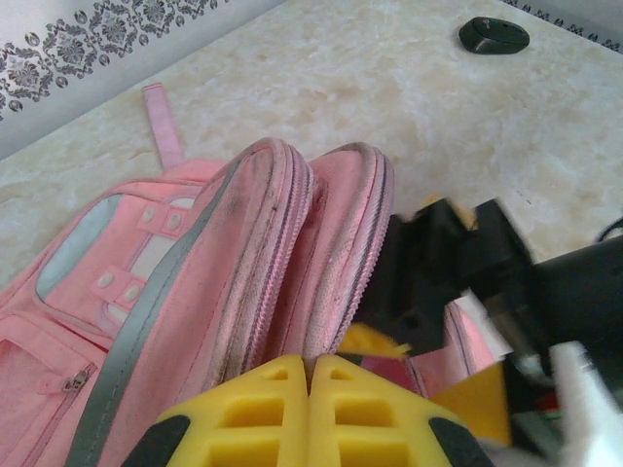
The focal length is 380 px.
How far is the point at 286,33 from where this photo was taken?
0.584 meters

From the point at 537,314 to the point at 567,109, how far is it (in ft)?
1.593

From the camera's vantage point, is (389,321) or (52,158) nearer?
(389,321)

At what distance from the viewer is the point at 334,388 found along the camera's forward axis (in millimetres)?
74

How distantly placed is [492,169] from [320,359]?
1.417ft

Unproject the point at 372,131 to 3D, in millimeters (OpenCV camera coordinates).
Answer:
(84, -131, 479)

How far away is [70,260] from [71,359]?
4.00 inches

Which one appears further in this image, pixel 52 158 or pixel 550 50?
pixel 550 50

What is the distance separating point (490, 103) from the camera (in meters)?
0.501

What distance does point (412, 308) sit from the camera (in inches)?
5.00

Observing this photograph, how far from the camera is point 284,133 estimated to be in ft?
1.577

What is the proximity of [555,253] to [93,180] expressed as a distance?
1.700 ft

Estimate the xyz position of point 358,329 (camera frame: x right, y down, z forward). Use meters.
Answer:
(0.020, 0.035, 0.145)

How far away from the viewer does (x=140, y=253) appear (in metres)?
0.344

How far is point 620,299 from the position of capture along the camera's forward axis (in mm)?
117

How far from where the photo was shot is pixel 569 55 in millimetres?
544

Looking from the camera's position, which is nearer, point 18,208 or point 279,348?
point 279,348
